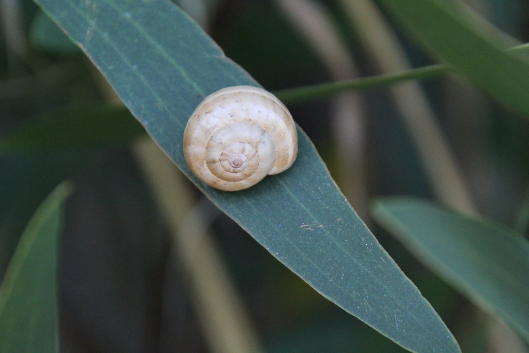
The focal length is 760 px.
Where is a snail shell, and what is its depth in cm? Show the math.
Location: (239, 137)
Endpoints: (184, 155), (293, 122)
Size in pixels = √((293 - 184)² + (155 - 122)²) = 114 px
Physical size ≈ 1.5 cm
Distance = focal length · physical size / size in pixels = 760 · 1.5 / 114 = 10.0 cm
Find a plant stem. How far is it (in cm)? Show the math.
Location: (359, 83)
Endpoints: (278, 97), (451, 69)
Size in pixels = √((451 - 278)² + (97 - 69)²) = 175 px
Physical size ≈ 2.4 cm
Distance = focal length · physical size / size in pixels = 760 · 2.4 / 175 = 10.4 cm
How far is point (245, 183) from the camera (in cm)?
10.0
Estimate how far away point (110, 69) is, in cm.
9.8
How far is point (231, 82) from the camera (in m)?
0.101
